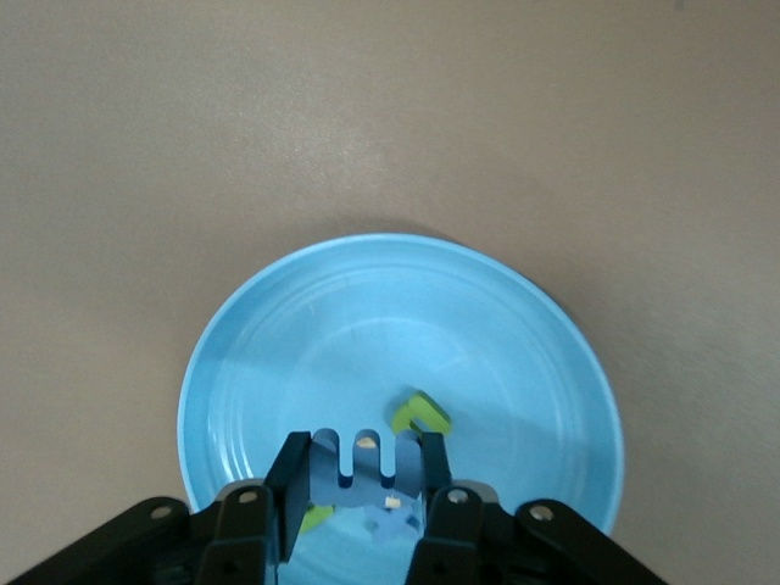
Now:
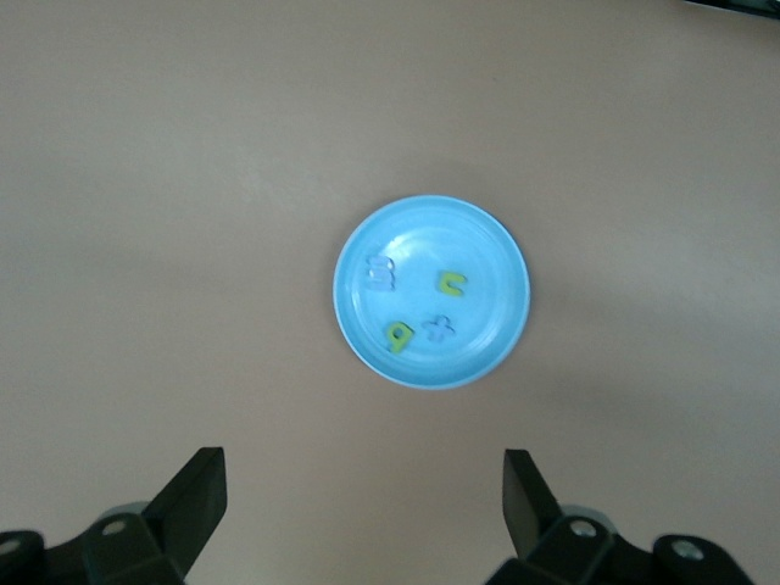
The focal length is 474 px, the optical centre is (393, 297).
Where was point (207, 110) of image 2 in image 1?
out of view
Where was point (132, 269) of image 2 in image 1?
out of view
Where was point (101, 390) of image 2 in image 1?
out of view
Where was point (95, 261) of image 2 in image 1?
out of view
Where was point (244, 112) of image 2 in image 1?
out of view
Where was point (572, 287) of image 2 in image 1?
[698, 513]
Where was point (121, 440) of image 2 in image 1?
out of view
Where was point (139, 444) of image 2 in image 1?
out of view
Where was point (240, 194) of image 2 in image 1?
[52, 120]
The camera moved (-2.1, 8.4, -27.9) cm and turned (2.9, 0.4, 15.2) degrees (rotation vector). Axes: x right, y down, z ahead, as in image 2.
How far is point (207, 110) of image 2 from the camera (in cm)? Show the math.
Same point in image 1: out of view, so can't triangulate
Estimated depth ≈ 50.7 cm
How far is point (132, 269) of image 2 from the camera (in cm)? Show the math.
Same point in image 1: out of view, so can't triangulate
Estimated depth ≈ 53.7 cm
